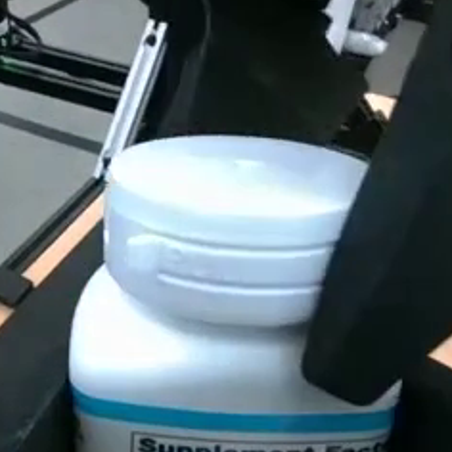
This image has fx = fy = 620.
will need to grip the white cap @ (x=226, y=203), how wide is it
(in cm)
Approximately 3.0 cm
